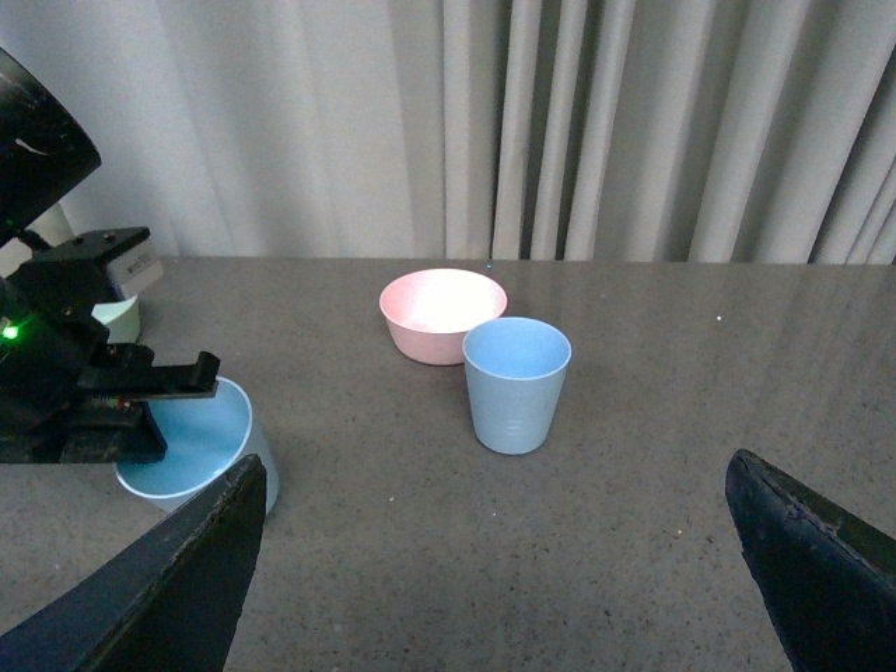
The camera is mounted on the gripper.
The object referred to as the cup at (514, 356) is roughly 0.10 m long.
Width-wise, the cup at (514, 356) comes in at 0.06 m.
The span of the pink bowl from edge to edge is 0.11 m.
Comparing the pink bowl with the cup at (514, 356), the object at greater depth is the pink bowl.
